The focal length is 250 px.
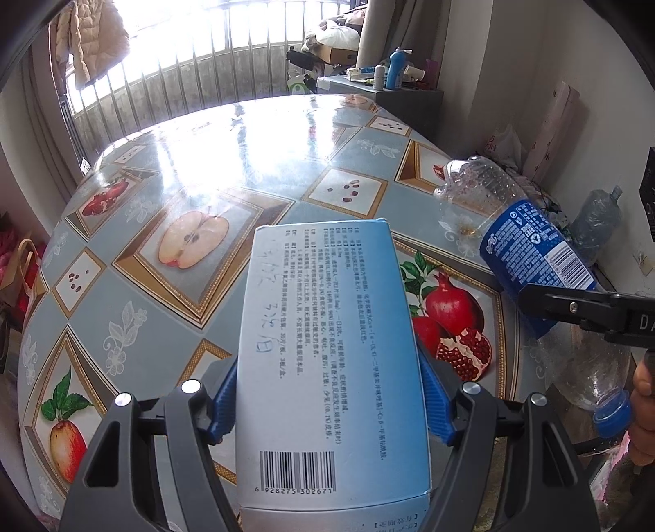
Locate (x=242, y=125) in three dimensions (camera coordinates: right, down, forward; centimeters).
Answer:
(-13.5, -24.0, 33.0)

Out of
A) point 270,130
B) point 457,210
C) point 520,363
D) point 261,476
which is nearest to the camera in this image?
point 261,476

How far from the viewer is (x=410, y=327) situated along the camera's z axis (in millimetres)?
96

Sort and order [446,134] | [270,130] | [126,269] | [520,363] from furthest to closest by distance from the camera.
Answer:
[446,134] → [270,130] → [126,269] → [520,363]

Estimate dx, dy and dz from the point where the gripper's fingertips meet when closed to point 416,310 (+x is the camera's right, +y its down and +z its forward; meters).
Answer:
(0.059, -0.013, 0.029)

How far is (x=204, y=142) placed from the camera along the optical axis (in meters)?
0.301

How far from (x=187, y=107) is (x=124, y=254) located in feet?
6.958

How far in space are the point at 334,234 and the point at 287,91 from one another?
91.29 inches

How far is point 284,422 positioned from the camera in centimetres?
7.5

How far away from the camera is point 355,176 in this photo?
244 mm

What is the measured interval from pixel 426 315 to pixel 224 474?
6.31 inches

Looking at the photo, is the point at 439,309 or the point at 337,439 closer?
the point at 337,439

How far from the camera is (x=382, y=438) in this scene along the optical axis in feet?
0.231

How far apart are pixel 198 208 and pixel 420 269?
0.674ft

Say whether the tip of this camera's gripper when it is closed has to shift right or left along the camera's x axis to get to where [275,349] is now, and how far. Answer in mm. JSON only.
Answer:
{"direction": "left", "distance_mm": 20}

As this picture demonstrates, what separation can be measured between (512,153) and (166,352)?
1.681m

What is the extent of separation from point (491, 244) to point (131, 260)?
291 mm

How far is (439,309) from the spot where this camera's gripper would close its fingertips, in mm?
83

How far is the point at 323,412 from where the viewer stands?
0.077 metres

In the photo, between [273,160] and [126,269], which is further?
[273,160]

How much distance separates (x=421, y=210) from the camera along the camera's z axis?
21.8cm

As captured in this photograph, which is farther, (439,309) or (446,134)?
(446,134)

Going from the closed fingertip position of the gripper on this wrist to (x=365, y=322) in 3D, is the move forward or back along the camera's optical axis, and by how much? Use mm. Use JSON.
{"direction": "back", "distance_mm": 34}

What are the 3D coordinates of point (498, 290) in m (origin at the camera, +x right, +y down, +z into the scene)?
(0.138, 0.011, 0.169)

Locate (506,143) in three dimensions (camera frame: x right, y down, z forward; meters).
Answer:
(1.024, -0.766, 1.014)

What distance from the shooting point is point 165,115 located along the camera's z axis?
4.647ft

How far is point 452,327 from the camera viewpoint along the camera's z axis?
0.498 ft
